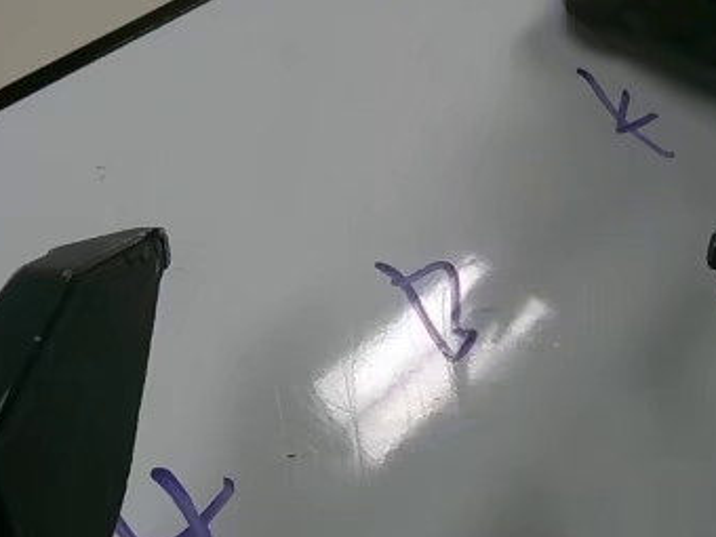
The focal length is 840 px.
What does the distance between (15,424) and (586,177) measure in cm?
14.5

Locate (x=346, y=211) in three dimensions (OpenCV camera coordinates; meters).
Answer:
(-0.003, -0.012, 0.171)

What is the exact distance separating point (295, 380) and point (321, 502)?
0.022m

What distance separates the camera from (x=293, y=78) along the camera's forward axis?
0.182 meters

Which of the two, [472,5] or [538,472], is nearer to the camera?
[538,472]

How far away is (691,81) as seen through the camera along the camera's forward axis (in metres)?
0.201

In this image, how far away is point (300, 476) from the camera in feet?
0.486

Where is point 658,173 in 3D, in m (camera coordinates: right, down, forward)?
(0.069, -0.022, 0.187)

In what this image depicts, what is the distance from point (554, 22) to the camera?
202mm

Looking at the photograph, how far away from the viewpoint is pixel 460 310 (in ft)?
0.541

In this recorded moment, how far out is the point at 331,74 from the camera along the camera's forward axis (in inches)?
7.26

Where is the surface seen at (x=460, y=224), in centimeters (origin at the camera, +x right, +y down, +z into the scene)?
(2.1, -0.9, 17.3)

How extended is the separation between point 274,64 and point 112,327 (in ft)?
0.362

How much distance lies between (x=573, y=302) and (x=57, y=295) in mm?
117

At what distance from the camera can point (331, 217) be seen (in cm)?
17.0

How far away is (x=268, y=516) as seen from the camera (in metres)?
0.145

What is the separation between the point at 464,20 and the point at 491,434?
0.331 feet

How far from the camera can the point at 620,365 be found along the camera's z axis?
163 millimetres

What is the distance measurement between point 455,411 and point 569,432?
0.021 meters
